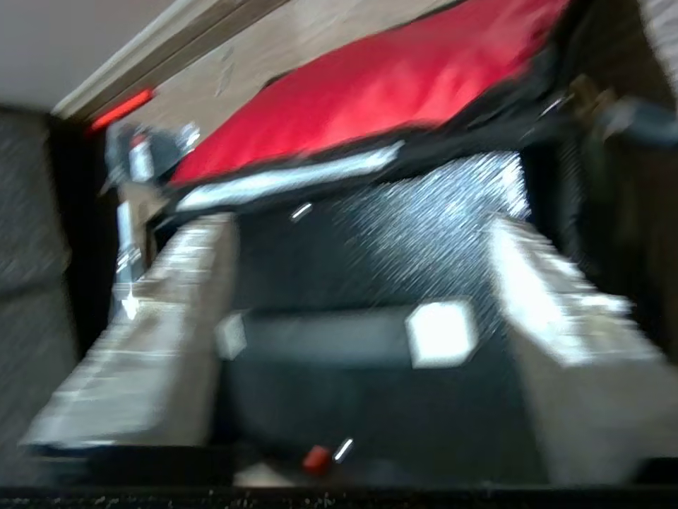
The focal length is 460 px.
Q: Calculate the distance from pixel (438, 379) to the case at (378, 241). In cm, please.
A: Looks like 7.7 cm.
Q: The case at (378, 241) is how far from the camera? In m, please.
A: The depth is 0.242 m.
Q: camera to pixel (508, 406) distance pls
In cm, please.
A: It's 21.2 cm away.
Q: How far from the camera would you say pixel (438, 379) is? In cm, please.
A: Pixel (438, 379) sits about 23.0 cm away.
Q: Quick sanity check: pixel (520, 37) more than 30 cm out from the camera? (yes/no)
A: No
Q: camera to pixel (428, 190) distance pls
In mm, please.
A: Roughly 220 mm from the viewpoint.
